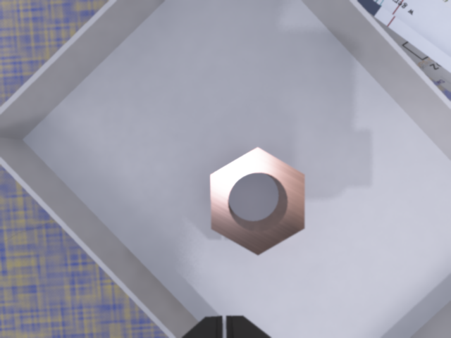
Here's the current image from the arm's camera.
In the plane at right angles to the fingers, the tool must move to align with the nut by 2 cm right and 3 cm up.
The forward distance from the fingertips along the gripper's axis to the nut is 2 cm.
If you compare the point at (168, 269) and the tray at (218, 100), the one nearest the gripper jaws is the point at (168, 269).
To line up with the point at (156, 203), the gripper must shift left.
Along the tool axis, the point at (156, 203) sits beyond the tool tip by 4 cm.
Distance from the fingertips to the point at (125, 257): 6 cm.
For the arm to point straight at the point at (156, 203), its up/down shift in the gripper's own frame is 4 cm up.
